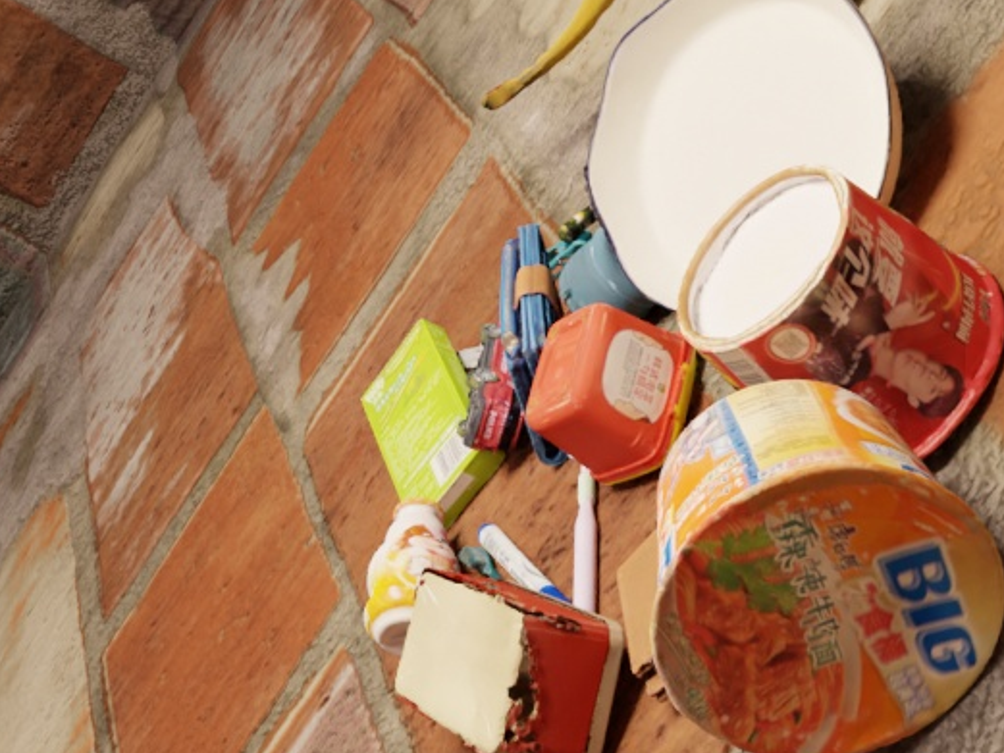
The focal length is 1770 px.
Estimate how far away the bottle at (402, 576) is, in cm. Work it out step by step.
Opposite edges: (441, 517), (366, 629)
True span ≈ 9.0 cm
Apparent span = √((441 - 366)² + (629 - 517)²) = 135 px
Depth = focal length × true span / apparent span = 1770 × 9.0 / 135 = 118.0 cm
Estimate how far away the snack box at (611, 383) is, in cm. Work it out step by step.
Opposite edges: (657, 325), (595, 480)
True span ≈ 10.0 cm
Apparent span = √((657 - 595)² + (480 - 325)²) = 167 px
Depth = focal length × true span / apparent span = 1770 × 10.0 / 167 = 106.0 cm
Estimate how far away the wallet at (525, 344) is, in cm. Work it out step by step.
Opposite edges: (531, 223), (541, 462)
True span ≈ 15.8 cm
Apparent span = √((541 - 531)² + (462 - 223)²) = 239 px
Depth = focal length × true span / apparent span = 1770 × 15.8 / 239 = 117.0 cm
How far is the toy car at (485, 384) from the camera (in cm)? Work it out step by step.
Opposite edges: (489, 331), (492, 451)
True span ≈ 8.3 cm
Apparent span = √((492 - 489)² + (451 - 331)²) = 120 px
Depth = focal length × true span / apparent span = 1770 × 8.3 / 120 = 122.4 cm
